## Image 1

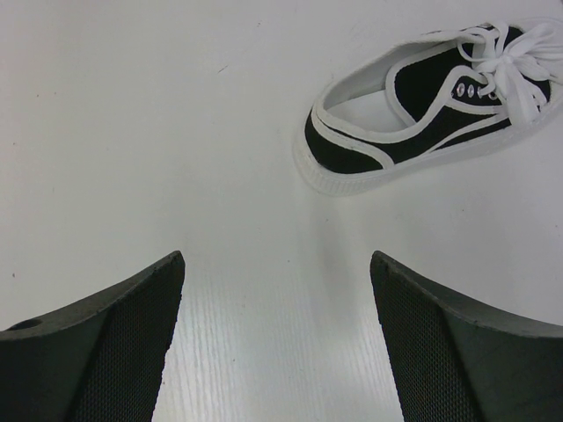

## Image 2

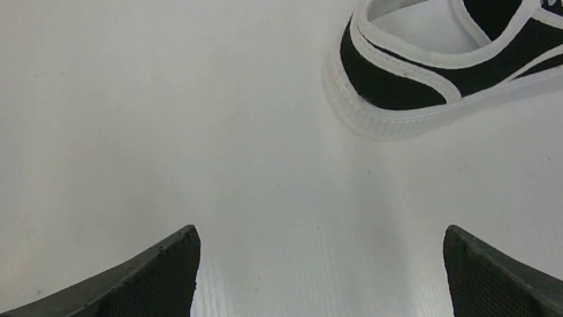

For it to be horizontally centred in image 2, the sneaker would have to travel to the left.
